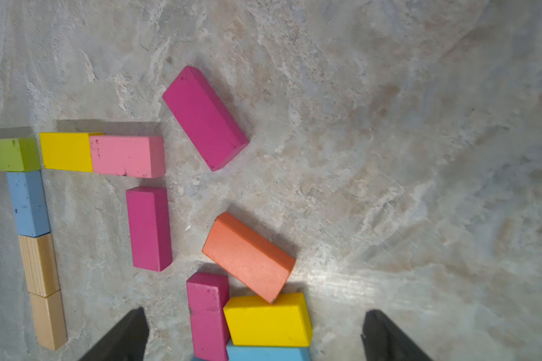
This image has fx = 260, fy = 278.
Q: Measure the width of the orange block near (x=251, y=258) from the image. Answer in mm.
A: 32 mm
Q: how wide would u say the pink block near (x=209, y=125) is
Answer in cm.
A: 3.1 cm
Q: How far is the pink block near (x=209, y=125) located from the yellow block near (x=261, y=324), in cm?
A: 13.3 cm
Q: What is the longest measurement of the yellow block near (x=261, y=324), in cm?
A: 6.0 cm
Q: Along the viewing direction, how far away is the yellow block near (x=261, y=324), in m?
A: 0.184 m
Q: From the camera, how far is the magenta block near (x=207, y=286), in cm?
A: 19.6 cm
